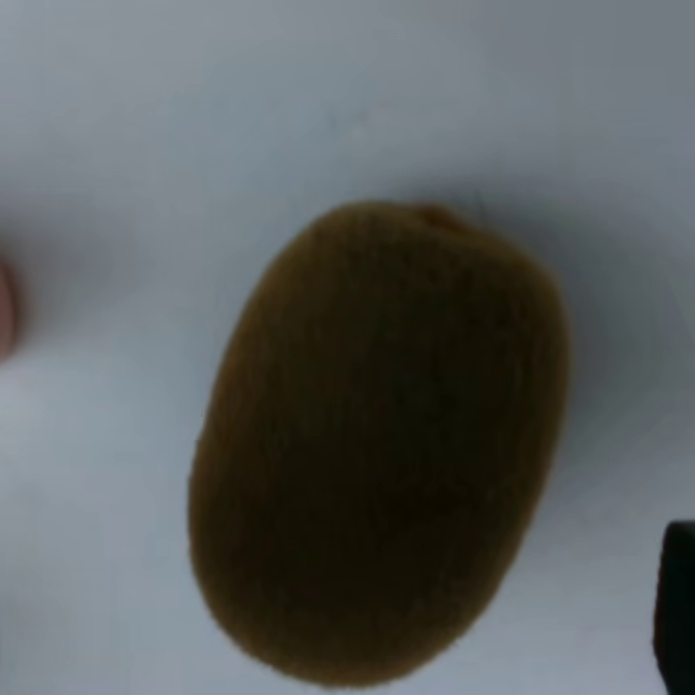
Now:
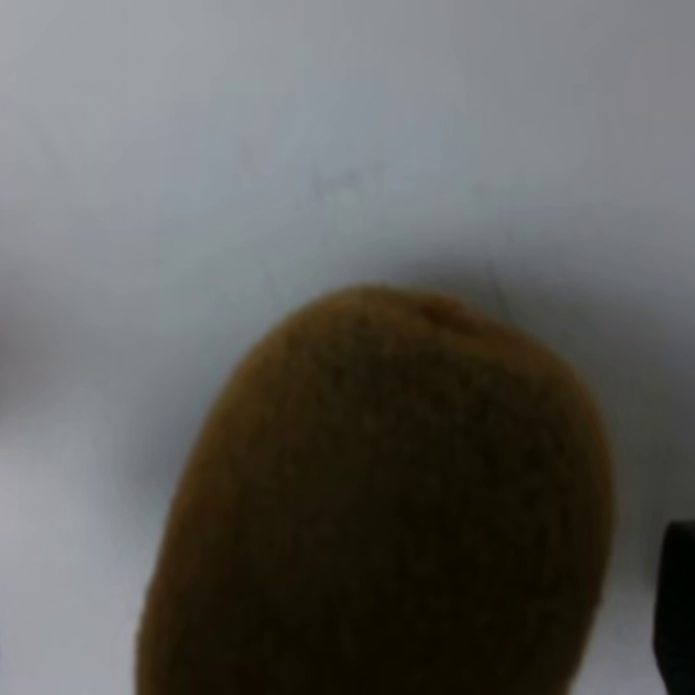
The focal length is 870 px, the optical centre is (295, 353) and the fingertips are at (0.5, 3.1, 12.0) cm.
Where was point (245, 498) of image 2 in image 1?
[281, 358]
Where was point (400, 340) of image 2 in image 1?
[404, 232]
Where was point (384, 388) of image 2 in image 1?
[390, 267]
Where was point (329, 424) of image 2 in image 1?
[347, 295]
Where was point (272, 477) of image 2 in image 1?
[304, 338]
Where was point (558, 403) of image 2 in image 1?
[525, 280]
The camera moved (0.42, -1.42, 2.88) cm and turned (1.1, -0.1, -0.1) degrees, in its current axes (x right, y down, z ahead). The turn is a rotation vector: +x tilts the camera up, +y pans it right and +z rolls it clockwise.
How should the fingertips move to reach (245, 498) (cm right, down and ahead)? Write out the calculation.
Match in image 1: (281, 358)
Lens distortion: small
Corrected for the turn = (281, 358) rotated by (-1.1, 0.1, 0.1) degrees = (282, 375)
Disparity in y = 375 − 498 = -123 px
Pixels from centre = 375 − 353 = 22 px
Depth = (focal length × move down − pixels from centre × move ahead) ÷ disparity = (870 × (-1.42) − 22 × 2.88) ÷ (-123) = (-1235.4 − 63.36) ÷ (-123) = -1298.76 ÷ (-123) = 10.6 cm
Right of the camera = (x − centre x) × depth ÷ focal length = (245 − 295) × 10.6 ÷ 870 = -0.6 cm
Down from the camera = (y − centre y) × depth ÷ focal length = (498 − 353) × 10.6 ÷ 870 = 1.8 cm
From the fingertips = (right, down, depth) − fingertips = (-0.6, 1.8, 10.6) − (0.5, 3.1, 12.0) = (-1.1, -1.3, -1.4) cm
Between the fingers? maybe
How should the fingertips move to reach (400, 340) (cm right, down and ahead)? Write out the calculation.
Match in image 1: (404, 232)
Lens distortion: small
Corrected for the turn = (404, 232) rotated by (-1.1, 0.1, 0.1) degrees = (405, 249)
Disparity in y = 249 − 340 = -91 px
Pixels from centre = 249 − 353 = -104 px
Depth = (focal length × move down − pixels from centre × move ahead) ÷ disparity = (870 × (-1.42) − (-104) × 2.88) ÷ (-91) = (-1235.4 − (-299.52)) ÷ (-91) = -935.88 ÷ (-91) = 10.3 cm
Right of the camera = (x − centre x) × depth ÷ focal length = (400 − 295) × 10.3 ÷ 870 = 1.2 cm
Down from the camera = (y − centre y) × depth ÷ focal length = (340 − 353) × 10.3 ÷ 870 = -0.2 cm
From the fingertips = (right, down, depth) − fingertips = (1.2, -0.2, 10.3) − (0.5, 3.1, 12.0) = (0.7, -3.3, -1.7) cm
Between the fingers? no
